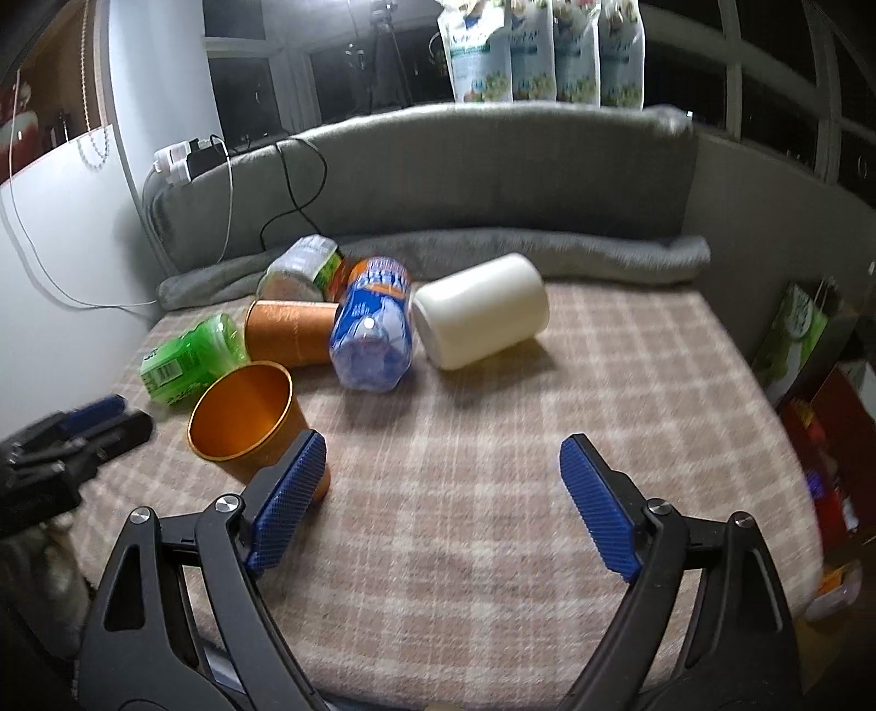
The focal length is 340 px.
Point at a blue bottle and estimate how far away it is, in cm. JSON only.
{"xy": [369, 344], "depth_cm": 24.2}
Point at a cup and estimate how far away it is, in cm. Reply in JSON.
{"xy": [247, 418], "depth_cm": 19.8}
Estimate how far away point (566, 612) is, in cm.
13.2
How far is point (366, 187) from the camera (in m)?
0.379
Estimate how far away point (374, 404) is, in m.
0.271
